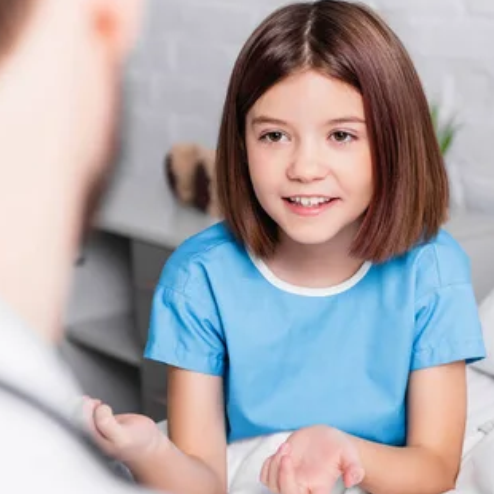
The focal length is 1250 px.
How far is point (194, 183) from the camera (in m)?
2.107
